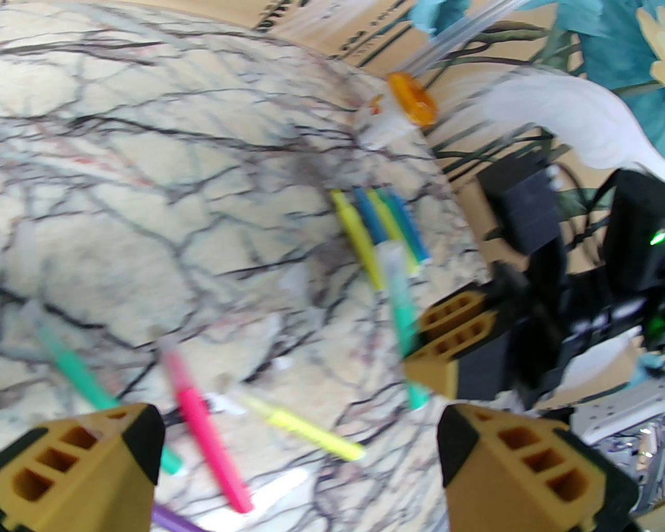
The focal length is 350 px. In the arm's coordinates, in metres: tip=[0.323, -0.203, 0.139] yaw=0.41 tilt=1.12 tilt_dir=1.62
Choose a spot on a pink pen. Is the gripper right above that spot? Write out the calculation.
Pink pen: pixel (193, 405)
Spot straight below the gripper: (159, 419)
Gap right in the image ≈ 0.017 m
Gap up in the image ≈ 0.011 m
Image right, in the arm's axes = (cos(yaw), sin(yaw)) = (cos(0.41), sin(0.41)) = (0.917, 0.399)
Image up, in the arm's axes = (-sin(yaw), cos(yaw)) = (-0.399, 0.917)
Move = gap right × image right + gap up × image up = 0.017 × (0.917, 0.399) + 0.011 × (-0.399, 0.917) = (0.011, 0.017) m
Goal = tip + move = (0.323, -0.203) + (0.011, 0.017) = (0.334, -0.186) m
Length of the move = √(0.011² + 0.017²) = 0.02025 m
Lined up (within 0.02 m)? 0.02025 ≥ 0.02, so no
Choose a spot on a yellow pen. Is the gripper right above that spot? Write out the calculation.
Yellow pen: pixel (239, 392)
Spot straight below the gripper: (159, 419)
Gap right in the image ≈ 0.055 m
Gap up in the image ≈ 0.026 m
Image right, in the arm's axes = (cos(yaw), sin(yaw)) = (cos(0.41), sin(0.41)) = (0.917, 0.399)
Image up, in the arm's axes = (-sin(yaw), cos(yaw)) = (-0.399, 0.917)
Move = gap right × image right + gap up × image up = 0.055 × (0.917, 0.399) + 0.026 × (-0.399, 0.917) = (0.040, 0.046) m
Goal = tip + move = (0.323, -0.203) + (0.040, 0.046) = (0.363, -0.157) m
Length of the move = √(0.040² + 0.046²) = 0.061 m
Lined up (within 0.02 m)? 0.061 ≥ 0.02, so no
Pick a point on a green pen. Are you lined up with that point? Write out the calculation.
Green pen: pixel (65, 359)
Spot straight below the gripper: (159, 419)
Gap right in the image ≈ -0.063 m
Gap up in the image ≈ 0.023 m
Image right, in the arm's axes = (cos(yaw), sin(yaw)) = (cos(0.41), sin(0.41)) = (0.917, 0.399)
Image up, in the arm's axes = (-sin(yaw), cos(yaw)) = (-0.399, 0.917)
Move = gap right × image right + gap up × image up = -0.063 × (0.917, 0.399) + 0.023 × (-0.399, 0.917) = (-0.067, -0.004) m
Goal = tip + move = (0.323, -0.203) + (-0.067, -0.004) = (0.256, -0.207) m
Length of the move = √((-0.067)² + (-0.004)²) = 0.067 m
Lined up (within 0.02 m)? 0.067 ≥ 0.02, so no
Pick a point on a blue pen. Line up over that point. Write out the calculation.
Blue pen: pixel (396, 203)
Spot straight below the gripper: (159, 419)
Gap right in the image ≈ 0.263 m
Gap up in the image ≈ 0.276 m
Image right, in the arm's axes = (cos(yaw), sin(yaw)) = (cos(0.41), sin(0.41)) = (0.917, 0.399)
Image up, in the arm's axes = (-sin(yaw), cos(yaw)) = (-0.399, 0.917)
Move = gap right × image right + gap up × image up = 0.263 × (0.917, 0.399) + 0.276 × (-0.399, 0.917) = (0.131, 0.358) m
Goal = tip + move = (0.323, -0.203) + (0.131, 0.358) = (0.454, 0.155) m
Length of the move = √(0.131² + 0.358²) = 0.381 m
Already lined up (within 0.02 m)? 0.381 ≥ 0.02, so no
